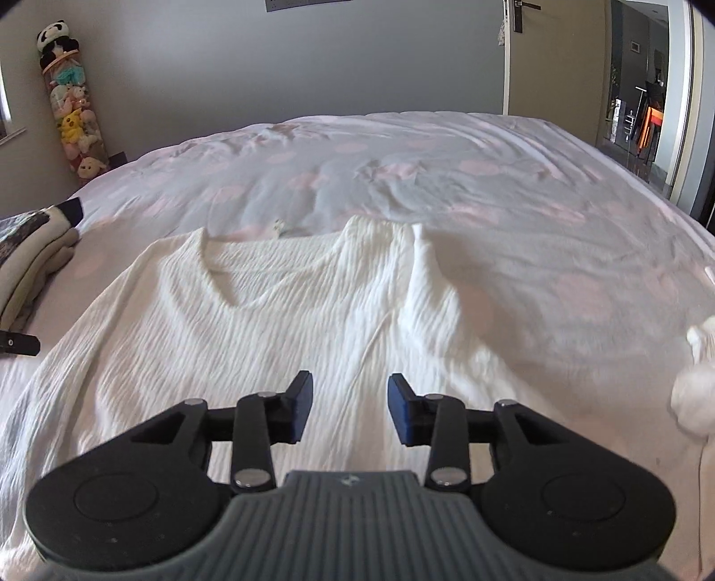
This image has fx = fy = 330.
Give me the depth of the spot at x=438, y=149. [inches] 23.8 inches
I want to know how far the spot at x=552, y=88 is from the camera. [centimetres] 125.7 centimetres
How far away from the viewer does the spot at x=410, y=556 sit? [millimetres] 38 millimetres
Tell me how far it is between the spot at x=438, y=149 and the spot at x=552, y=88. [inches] 53.9 inches
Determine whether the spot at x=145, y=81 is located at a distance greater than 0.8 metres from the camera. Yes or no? yes
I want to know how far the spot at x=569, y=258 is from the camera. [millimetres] 334 millimetres
